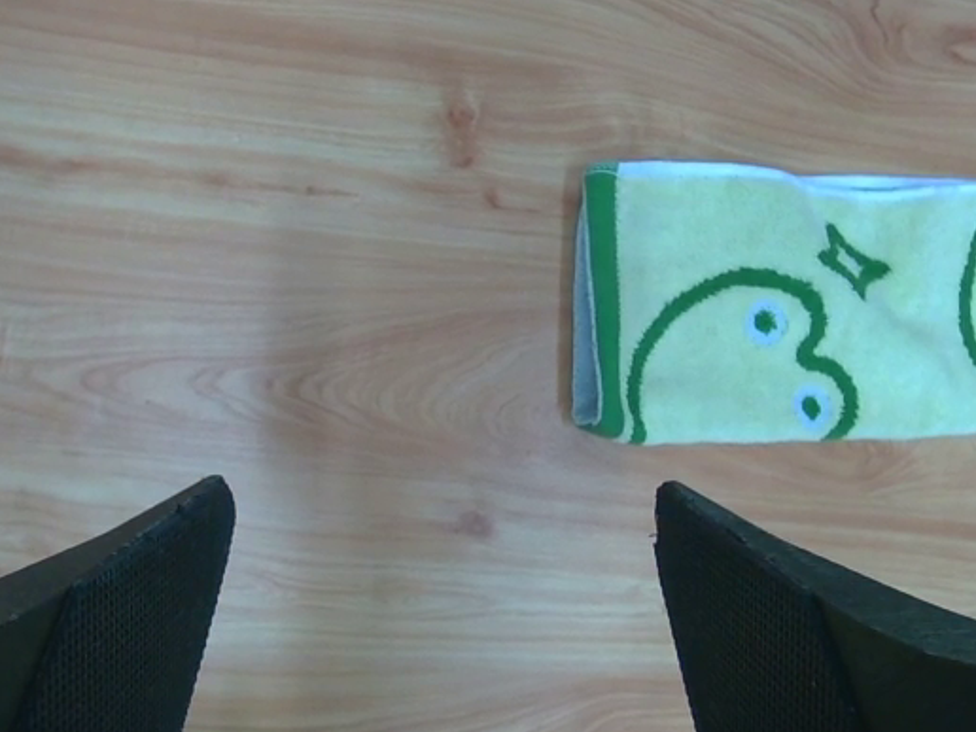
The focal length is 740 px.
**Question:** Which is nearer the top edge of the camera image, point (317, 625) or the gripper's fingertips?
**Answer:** the gripper's fingertips

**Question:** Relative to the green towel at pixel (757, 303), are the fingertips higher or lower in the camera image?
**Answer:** lower

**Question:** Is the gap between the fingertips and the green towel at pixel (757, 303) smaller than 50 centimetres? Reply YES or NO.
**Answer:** YES

